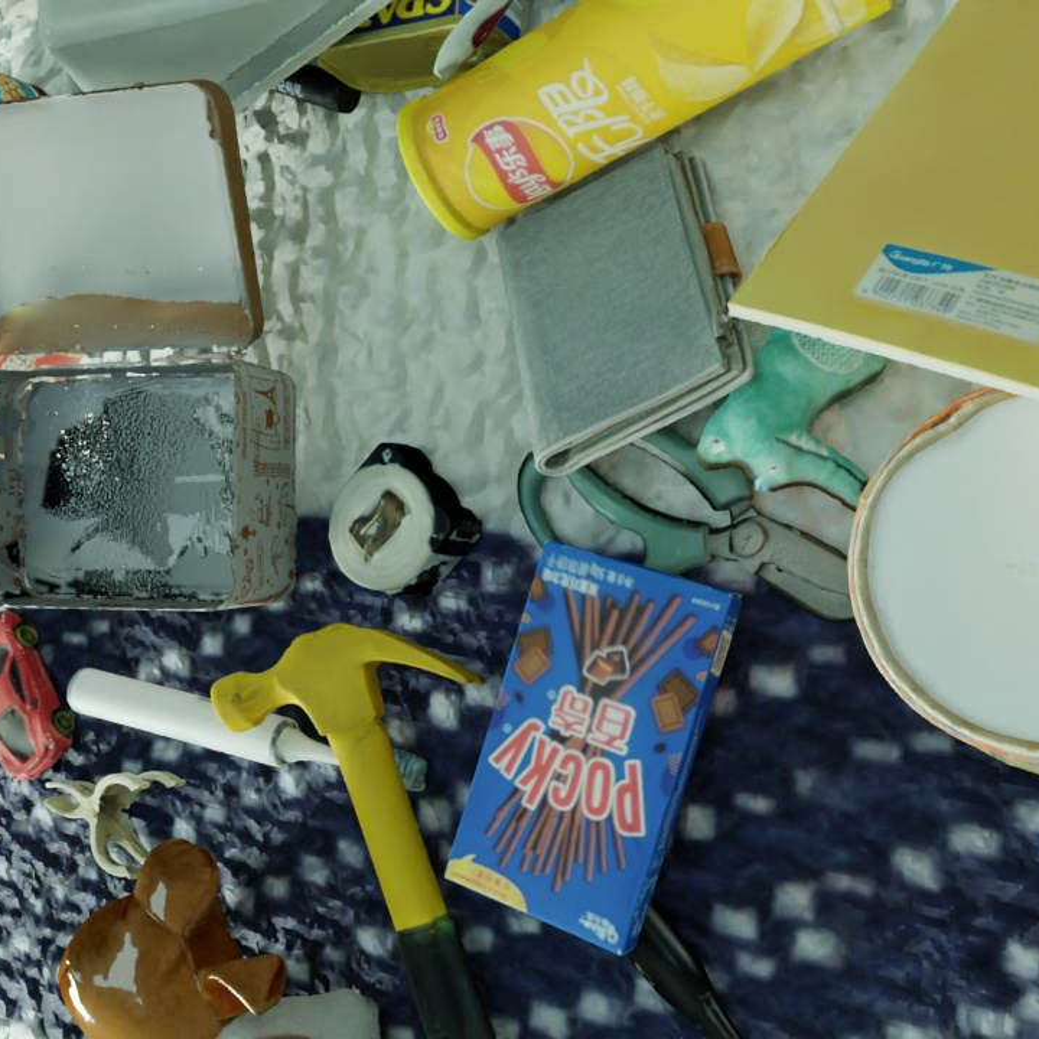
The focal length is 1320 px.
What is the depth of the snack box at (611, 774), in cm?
56.6
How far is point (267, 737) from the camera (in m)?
0.686
